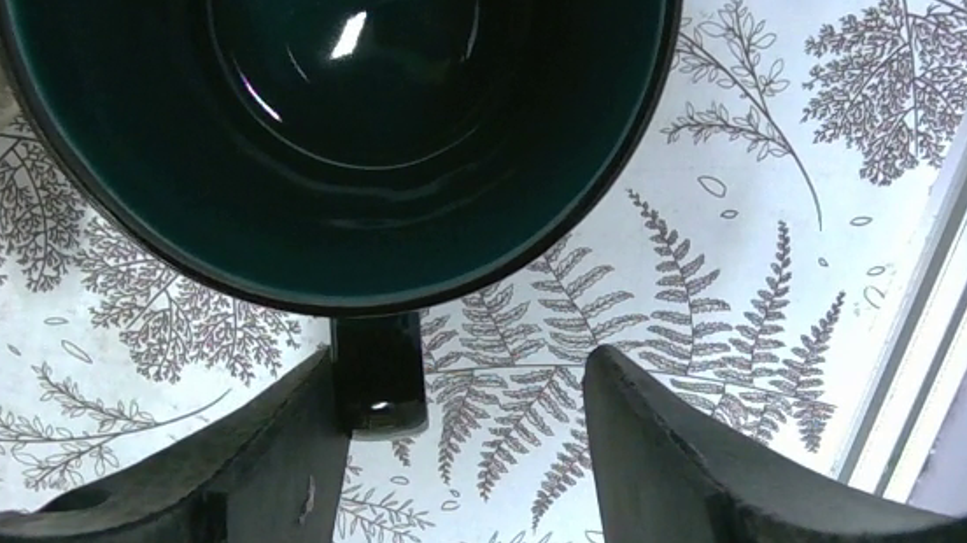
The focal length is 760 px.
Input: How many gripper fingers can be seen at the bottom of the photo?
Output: There are two gripper fingers.
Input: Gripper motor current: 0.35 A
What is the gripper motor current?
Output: 0.35 A
Input: How far ahead of the fingertips is the dark green cup near (x=326, y=49), measured along the gripper's pointing direction (centimeters)?
Output: The approach-axis offset between the TCP and the dark green cup near (x=326, y=49) is 6.3 centimeters.
Input: Side of the dark green cup near (x=326, y=49) with respect to the end effector: left or right?
Output: In the photo, the dark green cup near (x=326, y=49) is found to the left of the gripper.
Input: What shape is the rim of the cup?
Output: The rim of the cup is round.
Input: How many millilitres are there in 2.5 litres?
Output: 2500 millilitres
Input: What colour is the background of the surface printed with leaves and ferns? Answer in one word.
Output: White
